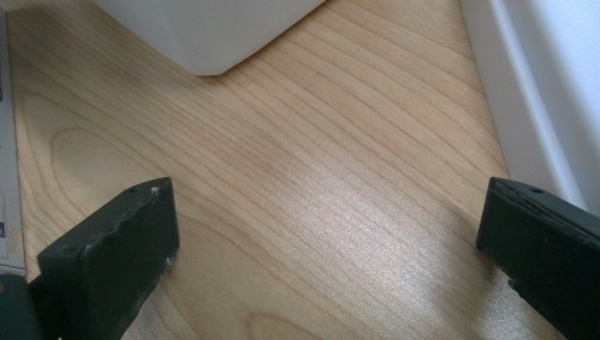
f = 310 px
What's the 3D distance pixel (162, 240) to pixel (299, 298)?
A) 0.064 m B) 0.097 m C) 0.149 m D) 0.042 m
D

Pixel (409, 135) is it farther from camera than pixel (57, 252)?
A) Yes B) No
A

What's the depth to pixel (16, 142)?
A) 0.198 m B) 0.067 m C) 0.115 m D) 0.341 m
C

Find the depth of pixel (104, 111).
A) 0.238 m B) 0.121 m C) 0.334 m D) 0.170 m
B

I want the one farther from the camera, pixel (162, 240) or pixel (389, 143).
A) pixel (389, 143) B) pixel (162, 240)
A

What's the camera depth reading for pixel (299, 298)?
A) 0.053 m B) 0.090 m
B

